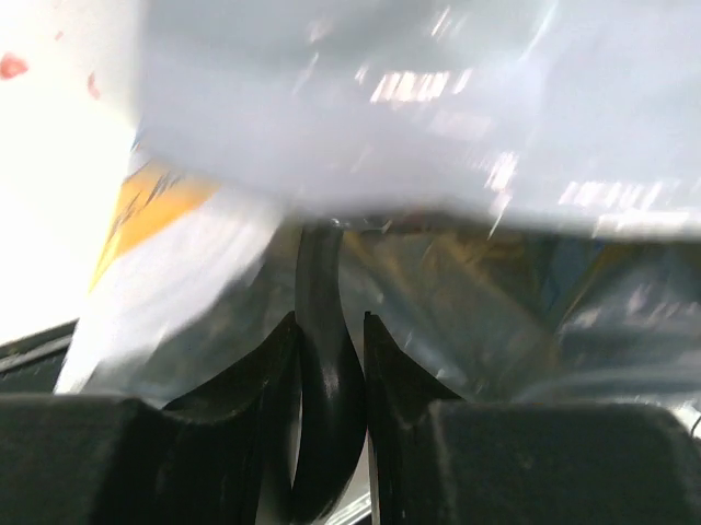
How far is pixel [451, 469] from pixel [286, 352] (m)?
0.076 m

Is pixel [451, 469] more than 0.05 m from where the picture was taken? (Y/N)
N

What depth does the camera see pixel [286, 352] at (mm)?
103 mm

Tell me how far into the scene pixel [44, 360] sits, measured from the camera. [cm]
29.8 cm

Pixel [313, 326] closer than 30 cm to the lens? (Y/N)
Y

